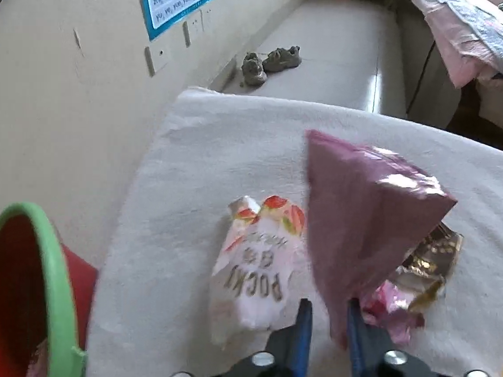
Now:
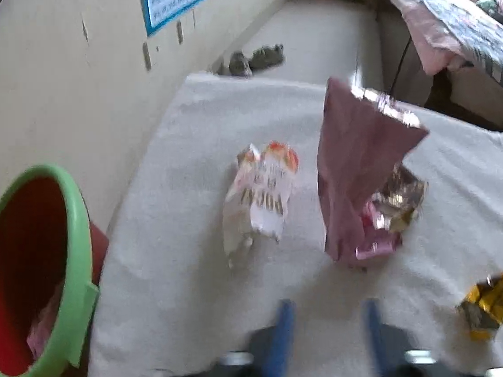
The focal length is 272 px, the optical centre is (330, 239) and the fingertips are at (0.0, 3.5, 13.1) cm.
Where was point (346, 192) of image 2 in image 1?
[349, 280]
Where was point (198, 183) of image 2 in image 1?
[186, 240]
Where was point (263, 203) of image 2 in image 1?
[256, 290]
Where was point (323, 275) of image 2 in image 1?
[330, 361]
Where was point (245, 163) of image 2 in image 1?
[239, 220]
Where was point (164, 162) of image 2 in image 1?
[149, 208]
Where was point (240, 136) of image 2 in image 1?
[236, 176]
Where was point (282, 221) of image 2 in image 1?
[281, 307]
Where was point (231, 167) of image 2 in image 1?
[224, 220]
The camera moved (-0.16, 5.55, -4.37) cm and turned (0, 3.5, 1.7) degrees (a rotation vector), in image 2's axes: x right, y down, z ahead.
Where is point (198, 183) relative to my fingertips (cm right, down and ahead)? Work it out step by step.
Match in image 1: (186, 240)
Lens distortion: too large to triangulate
Depth ≈ 22.5 cm
Right of the camera ≈ -12.2 cm
Down from the camera ≈ -5.2 cm
From the fingertips = (right, down, depth) - fingertips = (-12.2, -5.2, 22.5) - (0.0, 3.5, 13.1) = (-12.2, -8.7, 9.4) cm
Between the fingers? no
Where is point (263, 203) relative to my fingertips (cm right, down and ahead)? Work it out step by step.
Match in image 1: (256, 290)
Lens distortion: small
With the camera's turn undone = (256, 290) rotated by (0, -3.5, -1.7) degrees = (239, 293)
Disparity in y = 293 - 203 = 90 px
Pixels from centre = 293 - 239 = 54 px
Depth = (focal length · move down - pixels from centre · move ahead) / disparity = (272 · 5.55 - 54 · (-4.37)) / 90 = (1509.6 - (-235.98)) / 90 = 1745.58 / 90 = 19.4 cm
Right of the camera ≈ -5.0 cm
Down from the camera ≈ -2.6 cm
From the fingertips = (right, down, depth) - fingertips = (-5.0, -2.6, 19.4) - (0.0, 3.5, 13.1) = (-5.0, -6.1, 6.3) cm
Between the fingers? no
